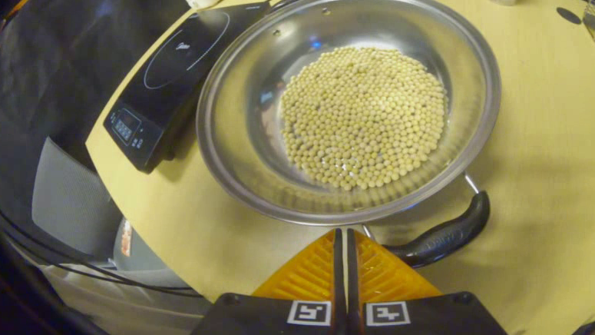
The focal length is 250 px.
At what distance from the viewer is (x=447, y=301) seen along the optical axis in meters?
0.063

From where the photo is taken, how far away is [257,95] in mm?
263

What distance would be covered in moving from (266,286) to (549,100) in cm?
32.8

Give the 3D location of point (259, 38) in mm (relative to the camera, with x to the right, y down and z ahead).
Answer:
(-49, -160, 239)

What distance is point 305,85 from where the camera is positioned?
258 mm

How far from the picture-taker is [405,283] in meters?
0.089

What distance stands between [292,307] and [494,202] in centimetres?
19.8

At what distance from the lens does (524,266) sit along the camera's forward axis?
131mm

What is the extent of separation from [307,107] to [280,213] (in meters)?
0.136

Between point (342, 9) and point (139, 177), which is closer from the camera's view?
point (342, 9)

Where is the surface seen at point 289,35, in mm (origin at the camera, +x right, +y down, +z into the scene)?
(-16, -169, 247)

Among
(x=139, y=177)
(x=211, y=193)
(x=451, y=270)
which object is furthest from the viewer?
(x=139, y=177)

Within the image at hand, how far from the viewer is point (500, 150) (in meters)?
0.176

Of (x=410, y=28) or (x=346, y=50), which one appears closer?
(x=410, y=28)

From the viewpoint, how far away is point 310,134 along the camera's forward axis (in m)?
0.242

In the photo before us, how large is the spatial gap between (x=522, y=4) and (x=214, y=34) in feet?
1.768

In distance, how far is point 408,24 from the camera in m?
0.195
